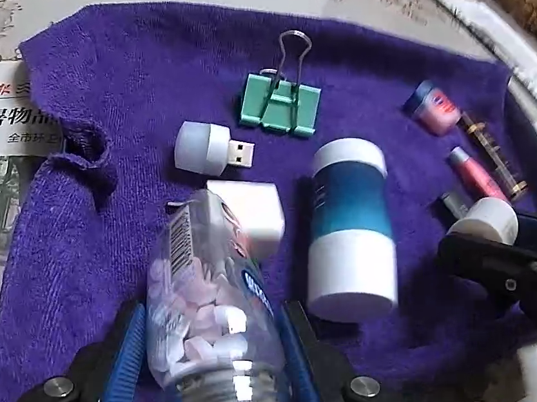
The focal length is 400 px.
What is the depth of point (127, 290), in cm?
15.0
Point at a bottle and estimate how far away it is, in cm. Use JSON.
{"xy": [211, 334], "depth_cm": 9.6}
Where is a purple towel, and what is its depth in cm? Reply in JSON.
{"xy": [121, 73], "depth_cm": 20.3}
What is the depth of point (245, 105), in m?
0.20
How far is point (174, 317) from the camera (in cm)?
10.3
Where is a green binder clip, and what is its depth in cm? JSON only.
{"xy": [279, 105], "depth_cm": 20.4}
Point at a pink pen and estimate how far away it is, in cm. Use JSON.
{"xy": [472, 174], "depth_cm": 21.2}
